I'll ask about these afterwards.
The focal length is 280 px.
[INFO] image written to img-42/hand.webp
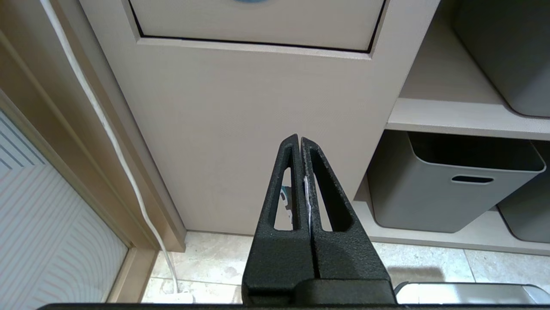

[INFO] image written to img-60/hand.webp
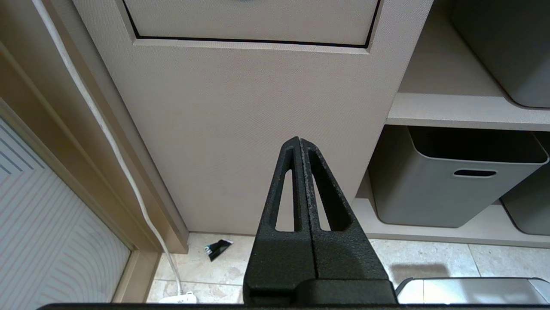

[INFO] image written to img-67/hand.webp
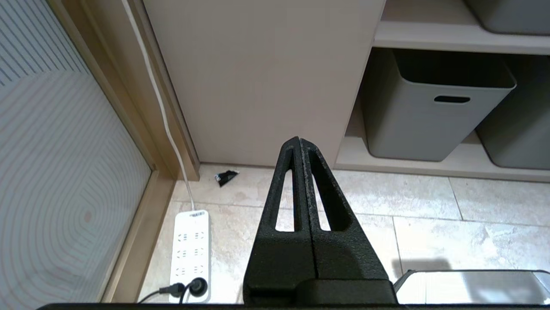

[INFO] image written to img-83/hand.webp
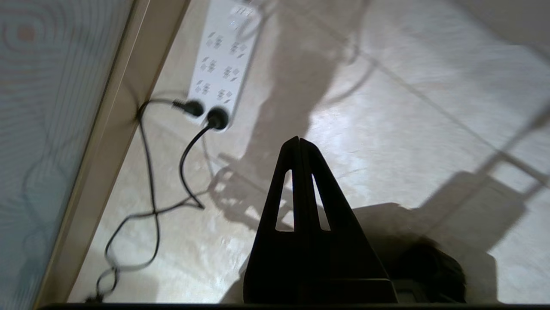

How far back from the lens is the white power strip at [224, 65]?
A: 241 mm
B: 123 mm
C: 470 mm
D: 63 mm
C: 470 mm
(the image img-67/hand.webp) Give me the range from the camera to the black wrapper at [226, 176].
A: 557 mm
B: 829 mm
B: 829 mm
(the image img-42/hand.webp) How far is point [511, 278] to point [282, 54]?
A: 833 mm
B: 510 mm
A: 833 mm
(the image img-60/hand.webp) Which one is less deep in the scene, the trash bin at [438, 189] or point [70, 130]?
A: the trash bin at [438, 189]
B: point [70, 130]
B: point [70, 130]
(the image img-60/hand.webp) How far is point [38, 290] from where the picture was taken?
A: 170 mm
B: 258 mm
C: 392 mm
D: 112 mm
C: 392 mm
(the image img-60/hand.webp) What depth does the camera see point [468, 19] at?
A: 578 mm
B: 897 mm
A: 578 mm
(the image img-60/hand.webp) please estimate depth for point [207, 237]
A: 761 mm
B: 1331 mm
A: 761 mm
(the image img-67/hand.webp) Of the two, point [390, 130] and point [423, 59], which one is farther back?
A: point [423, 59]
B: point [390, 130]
A: point [423, 59]
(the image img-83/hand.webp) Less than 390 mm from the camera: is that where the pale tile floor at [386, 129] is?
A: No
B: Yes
A: No
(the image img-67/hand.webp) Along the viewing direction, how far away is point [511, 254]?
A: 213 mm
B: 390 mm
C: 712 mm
C: 712 mm
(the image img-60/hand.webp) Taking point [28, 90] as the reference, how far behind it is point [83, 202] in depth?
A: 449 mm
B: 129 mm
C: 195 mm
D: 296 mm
B: 129 mm
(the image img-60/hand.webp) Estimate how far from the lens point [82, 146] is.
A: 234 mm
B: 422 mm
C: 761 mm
B: 422 mm
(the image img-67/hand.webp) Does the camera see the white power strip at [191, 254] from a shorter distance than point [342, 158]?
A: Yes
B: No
A: Yes
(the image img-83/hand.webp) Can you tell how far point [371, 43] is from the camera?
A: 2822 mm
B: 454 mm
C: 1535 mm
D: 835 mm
B: 454 mm
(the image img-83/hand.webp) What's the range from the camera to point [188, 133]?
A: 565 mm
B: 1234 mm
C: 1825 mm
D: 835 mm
A: 565 mm
